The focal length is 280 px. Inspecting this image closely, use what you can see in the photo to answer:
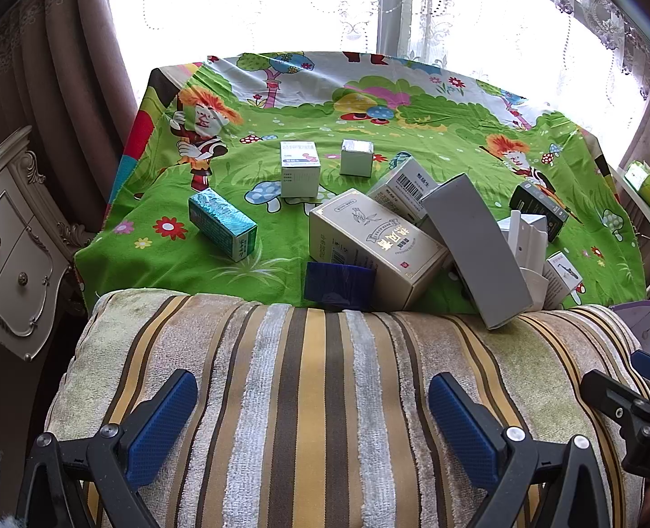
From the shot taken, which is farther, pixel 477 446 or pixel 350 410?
pixel 350 410

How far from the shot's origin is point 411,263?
0.580ft

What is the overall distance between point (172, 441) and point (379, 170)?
0.363 m

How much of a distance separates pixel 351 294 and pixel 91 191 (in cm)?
66.4

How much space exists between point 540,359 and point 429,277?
0.314 feet

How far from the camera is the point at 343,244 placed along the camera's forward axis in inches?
7.88

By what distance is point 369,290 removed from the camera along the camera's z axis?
7.04 inches

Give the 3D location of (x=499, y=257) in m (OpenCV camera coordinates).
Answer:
(0.100, -0.006, 0.137)

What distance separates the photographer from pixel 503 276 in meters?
0.136

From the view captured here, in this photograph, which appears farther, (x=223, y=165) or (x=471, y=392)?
(x=223, y=165)

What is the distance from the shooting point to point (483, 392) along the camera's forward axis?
10.1 cm

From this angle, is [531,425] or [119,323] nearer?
[531,425]

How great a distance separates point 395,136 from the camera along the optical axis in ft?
1.487

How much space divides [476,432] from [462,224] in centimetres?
11.5

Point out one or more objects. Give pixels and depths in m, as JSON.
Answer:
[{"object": "grey box", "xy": [475, 247], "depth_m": 0.143}]

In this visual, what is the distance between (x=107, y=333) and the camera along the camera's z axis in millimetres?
116

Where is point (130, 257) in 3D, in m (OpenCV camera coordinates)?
(-0.173, -0.010, 0.204)

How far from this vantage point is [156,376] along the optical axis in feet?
0.323
